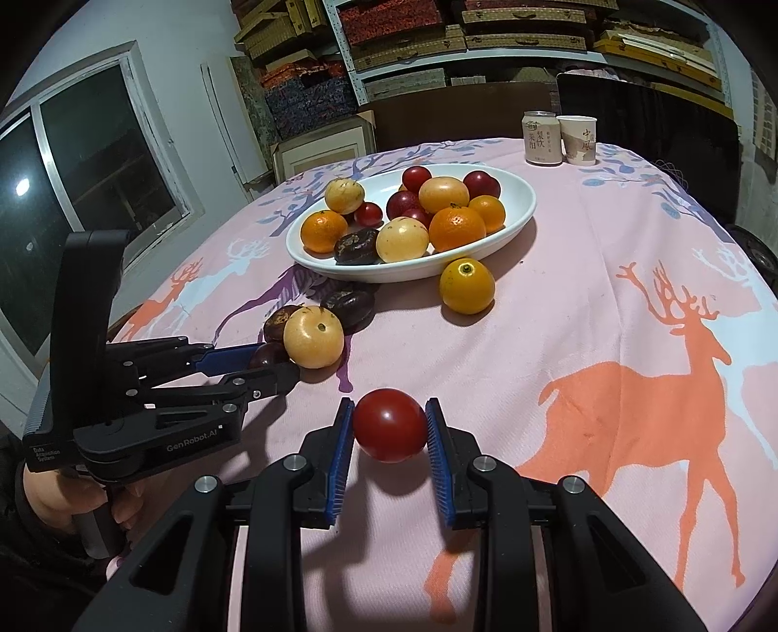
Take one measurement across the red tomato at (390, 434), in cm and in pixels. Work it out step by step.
Real size: about 2.9 cm
Endpoints: (387, 388), (392, 463)
Size in pixels = sqrt((392 - 387)^2 + (463 - 388)^2) = 75 px
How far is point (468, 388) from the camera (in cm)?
15.6
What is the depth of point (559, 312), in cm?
17.3
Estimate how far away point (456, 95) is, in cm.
99.1
